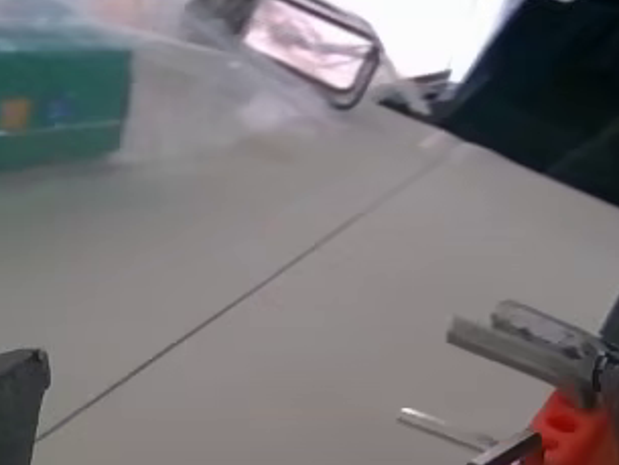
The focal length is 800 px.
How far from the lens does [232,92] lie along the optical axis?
58.9 centimetres

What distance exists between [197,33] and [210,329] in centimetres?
31.6

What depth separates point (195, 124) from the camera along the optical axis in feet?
1.823

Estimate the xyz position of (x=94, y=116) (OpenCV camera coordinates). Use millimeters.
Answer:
(-127, -68, 476)

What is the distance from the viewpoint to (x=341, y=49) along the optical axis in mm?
716

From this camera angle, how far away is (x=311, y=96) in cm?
72.8

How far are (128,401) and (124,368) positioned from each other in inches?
0.84

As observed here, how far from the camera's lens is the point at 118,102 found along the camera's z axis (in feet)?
1.602

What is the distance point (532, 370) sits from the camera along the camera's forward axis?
113 mm

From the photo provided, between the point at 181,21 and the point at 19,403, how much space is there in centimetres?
57.1

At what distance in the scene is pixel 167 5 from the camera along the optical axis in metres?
0.634

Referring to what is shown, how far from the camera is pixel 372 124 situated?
73.6 cm

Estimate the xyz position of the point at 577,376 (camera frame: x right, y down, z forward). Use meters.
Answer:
(0.036, 0.020, 0.109)

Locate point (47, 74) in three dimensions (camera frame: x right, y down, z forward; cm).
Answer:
(-14.4, -8.6, 44.1)

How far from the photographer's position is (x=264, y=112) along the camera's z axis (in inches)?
23.18
